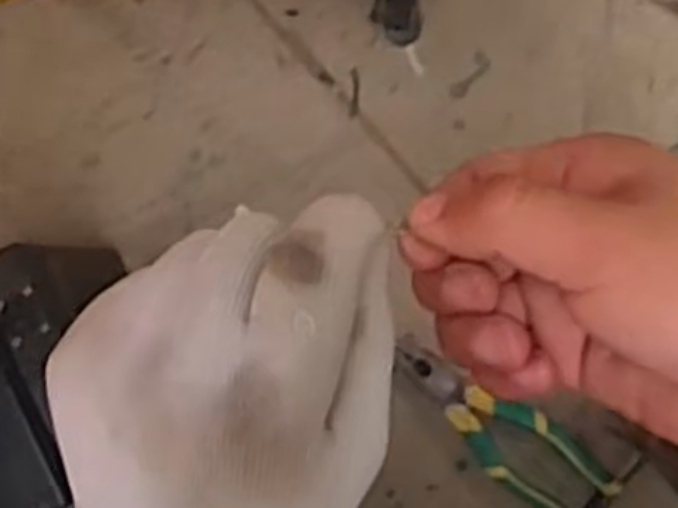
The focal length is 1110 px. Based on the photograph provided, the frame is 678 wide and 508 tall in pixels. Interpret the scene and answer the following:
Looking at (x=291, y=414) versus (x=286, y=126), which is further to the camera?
(x=286, y=126)

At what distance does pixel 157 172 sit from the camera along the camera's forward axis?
88.1 centimetres

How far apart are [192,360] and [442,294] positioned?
88 millimetres

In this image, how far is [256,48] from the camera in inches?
34.50

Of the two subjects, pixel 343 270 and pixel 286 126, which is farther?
pixel 286 126

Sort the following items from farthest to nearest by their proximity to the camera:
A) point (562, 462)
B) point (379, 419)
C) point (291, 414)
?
point (562, 462), point (379, 419), point (291, 414)

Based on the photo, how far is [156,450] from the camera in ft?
0.914

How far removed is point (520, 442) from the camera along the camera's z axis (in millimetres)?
853

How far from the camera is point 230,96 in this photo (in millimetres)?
880

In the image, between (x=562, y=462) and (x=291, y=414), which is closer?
(x=291, y=414)

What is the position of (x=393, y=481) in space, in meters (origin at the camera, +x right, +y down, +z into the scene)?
(0.042, 0.177, 0.859)

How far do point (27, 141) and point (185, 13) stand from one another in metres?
0.161

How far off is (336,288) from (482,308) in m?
0.060

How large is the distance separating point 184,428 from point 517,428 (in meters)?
0.610

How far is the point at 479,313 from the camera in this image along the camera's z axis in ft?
1.070

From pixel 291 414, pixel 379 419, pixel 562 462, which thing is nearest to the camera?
pixel 291 414

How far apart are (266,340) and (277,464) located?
0.031m

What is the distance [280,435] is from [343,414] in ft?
0.115

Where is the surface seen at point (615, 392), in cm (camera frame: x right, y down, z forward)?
(8.3, 4.2, 34.0)

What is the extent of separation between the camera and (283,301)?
27.5 centimetres

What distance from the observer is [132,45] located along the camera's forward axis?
2.866 ft

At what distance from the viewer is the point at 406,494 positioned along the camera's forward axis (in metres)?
0.861

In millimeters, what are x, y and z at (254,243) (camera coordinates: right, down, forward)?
(-22, -3, 291)
